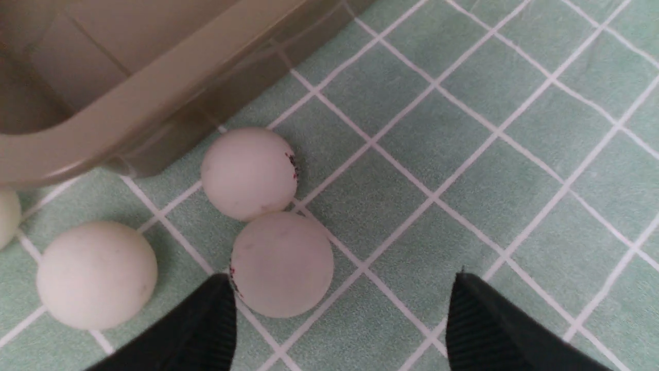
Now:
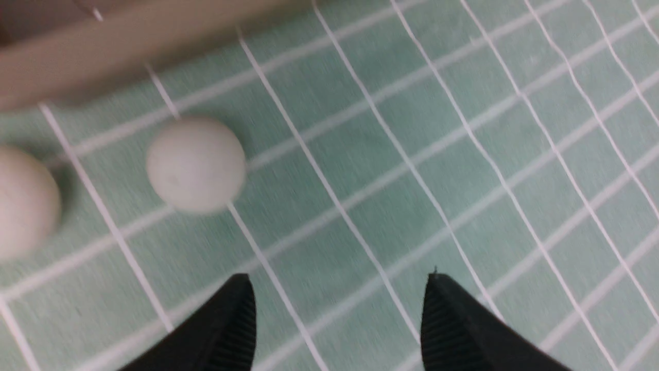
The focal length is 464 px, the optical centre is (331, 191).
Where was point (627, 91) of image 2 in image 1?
out of view
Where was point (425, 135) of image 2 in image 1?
[507, 100]
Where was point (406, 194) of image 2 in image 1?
[506, 165]
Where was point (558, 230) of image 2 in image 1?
out of view
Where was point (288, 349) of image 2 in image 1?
out of view
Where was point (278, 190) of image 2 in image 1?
[363, 197]
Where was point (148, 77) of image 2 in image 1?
[215, 129]
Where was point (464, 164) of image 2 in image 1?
[563, 116]
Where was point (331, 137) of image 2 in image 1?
[404, 130]
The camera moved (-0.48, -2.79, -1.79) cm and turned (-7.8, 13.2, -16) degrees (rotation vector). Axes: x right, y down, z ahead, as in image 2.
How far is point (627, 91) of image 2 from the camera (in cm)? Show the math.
Match in image 1: out of view, so can't triangulate
Estimated depth ≈ 32.1 cm
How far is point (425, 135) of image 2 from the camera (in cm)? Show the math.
Match in image 1: (507, 100)
Lens distortion: small
With the camera's turn undone = (507, 100) rotated by (7.8, -13.2, 16) degrees = (423, 77)
Parallax in y = 77 − 135 = -58 px
Pixels from centre = 77 − 191 = -114 px
Depth = (focal length × move down − pixels from centre × move ahead) / parallax = (464 × (-2.79) − (-114) × (-1.79)) / (-58) = (-1294.56 − 204.06) / (-58) = -1498.62 / (-58) = 25.8 cm
